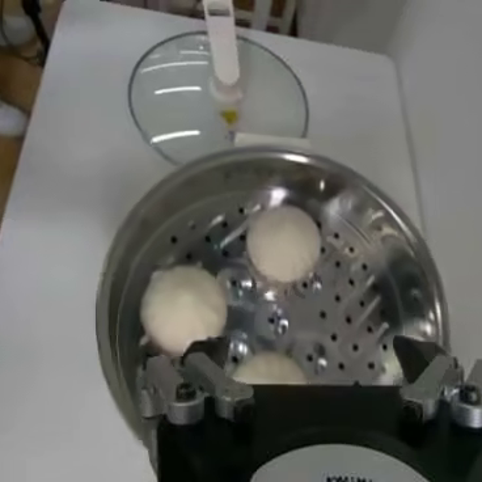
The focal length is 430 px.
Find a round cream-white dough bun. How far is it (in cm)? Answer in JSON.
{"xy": [185, 303], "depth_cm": 35.9}
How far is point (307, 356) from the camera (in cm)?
41.5
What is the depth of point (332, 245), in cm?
47.0
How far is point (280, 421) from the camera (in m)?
0.15
